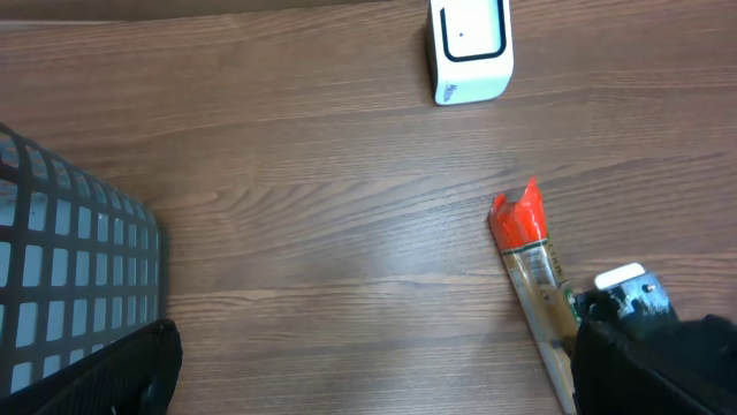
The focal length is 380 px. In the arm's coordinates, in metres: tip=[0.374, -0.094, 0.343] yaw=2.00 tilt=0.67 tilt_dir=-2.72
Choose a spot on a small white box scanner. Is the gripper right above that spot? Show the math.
Small white box scanner: pixel (469, 23)
Going straight down, the gripper lands at: (366, 302)
Error right in the image ≈ 0.111 m
Error up in the image ≈ 0.313 m
Image right, in the arm's axes = (cos(yaw), sin(yaw)) = (cos(2.00), sin(2.00)) = (-0.416, 0.909)
Image up, in the arm's axes = (-sin(yaw), cos(yaw)) = (-0.909, -0.416)
Move = error right × image right + error up × image up = 0.111 × (-0.416, 0.909) + 0.313 × (-0.909, -0.416) = (-0.331, -0.029) m
Target = tip + move = (0.374, -0.094) + (-0.331, -0.029) = (0.043, -0.123) m
Distance to move = √((-0.331)² + (-0.029)²) = 0.332 m
Lined up (within 0.02 m)? 0.332 ≥ 0.02, so no
